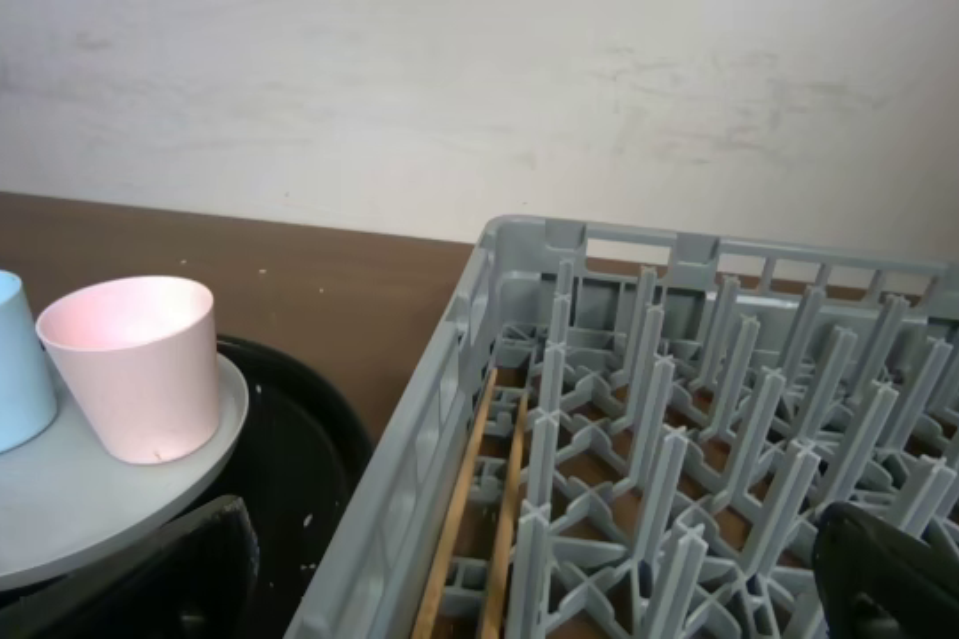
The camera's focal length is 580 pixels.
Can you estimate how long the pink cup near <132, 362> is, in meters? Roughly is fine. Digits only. 0.10
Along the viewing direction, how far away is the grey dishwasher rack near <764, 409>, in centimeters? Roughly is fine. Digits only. 29
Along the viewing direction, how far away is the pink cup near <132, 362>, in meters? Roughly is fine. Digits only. 0.27
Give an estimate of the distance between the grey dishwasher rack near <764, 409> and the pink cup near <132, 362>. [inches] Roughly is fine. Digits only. 12
